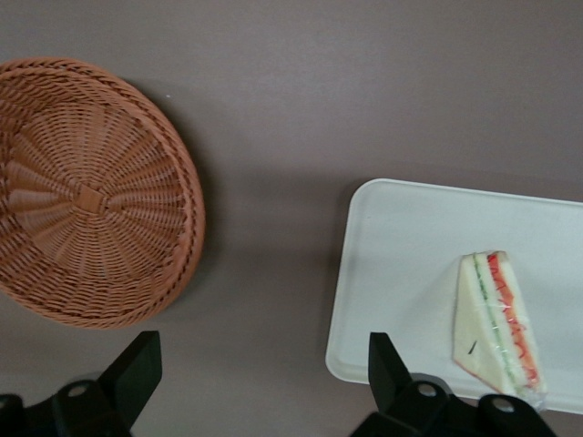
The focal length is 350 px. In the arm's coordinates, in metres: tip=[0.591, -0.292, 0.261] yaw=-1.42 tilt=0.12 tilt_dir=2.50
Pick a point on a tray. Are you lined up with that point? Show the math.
Tray: at (402, 247)
Spot straight below the gripper: (300, 214)
Error right in the picture ≈ 0.117 m
Error up in the picture ≈ -0.039 m
Picture right, in the arm's axes = (cos(yaw), sin(yaw)) = (cos(-1.42), sin(-1.42)) = (0.150, -0.989)
Picture up, in the arm's axes = (-sin(yaw), cos(yaw)) = (0.989, 0.150)
Move = error right × picture right + error up × picture up = 0.117 × (0.150, -0.989) + (-0.039) × (0.989, 0.150) = (-0.021, -0.122) m
New position = tip + move = (0.591, -0.292) + (-0.021, -0.122) = (0.570, -0.414) m
Length of the move = √((-0.021)² + (-0.122)²) = 0.124 m
Lined up (within 0.02 m)? 0.124 ≥ 0.02, so no
